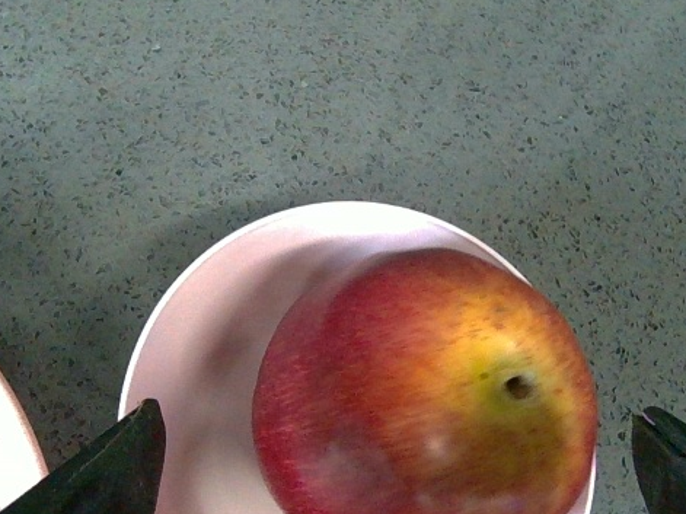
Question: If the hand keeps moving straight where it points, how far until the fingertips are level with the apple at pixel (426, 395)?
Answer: 0.8 cm.

